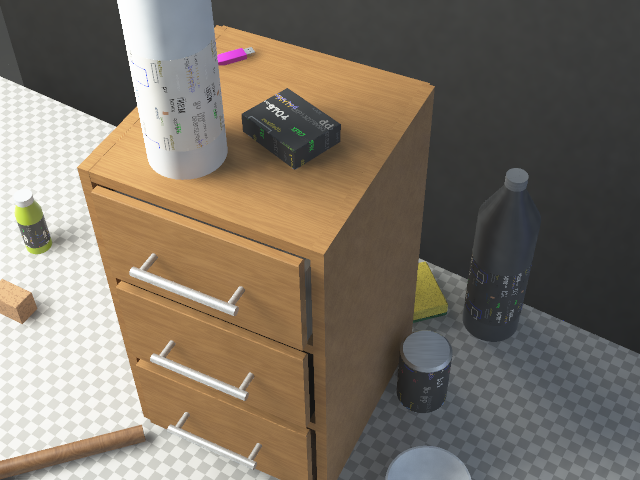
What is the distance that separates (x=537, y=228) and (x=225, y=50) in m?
0.494

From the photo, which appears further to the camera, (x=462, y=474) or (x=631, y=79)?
(x=631, y=79)

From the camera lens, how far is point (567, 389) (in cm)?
141.1

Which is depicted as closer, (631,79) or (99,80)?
(631,79)

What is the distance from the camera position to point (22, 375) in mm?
1442

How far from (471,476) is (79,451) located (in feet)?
1.797

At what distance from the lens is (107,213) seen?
1043 millimetres

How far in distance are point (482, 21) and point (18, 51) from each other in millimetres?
1344

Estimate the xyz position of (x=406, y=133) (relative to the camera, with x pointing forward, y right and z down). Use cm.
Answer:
(107.3, 9.8, -12.1)

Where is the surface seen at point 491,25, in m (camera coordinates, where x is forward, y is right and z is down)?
(1.587, 0.287, -0.359)

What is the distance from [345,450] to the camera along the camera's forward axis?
4.276 feet

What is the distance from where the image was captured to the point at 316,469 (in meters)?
1.290

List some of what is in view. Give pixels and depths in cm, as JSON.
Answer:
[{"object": "USB stick", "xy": [234, 56], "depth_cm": 115.6}]

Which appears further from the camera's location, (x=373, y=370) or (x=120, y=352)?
(x=120, y=352)

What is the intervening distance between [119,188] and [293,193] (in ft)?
0.623

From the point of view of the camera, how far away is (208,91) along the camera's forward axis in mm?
952

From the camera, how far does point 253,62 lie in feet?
3.801

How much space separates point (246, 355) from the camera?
3.652 feet
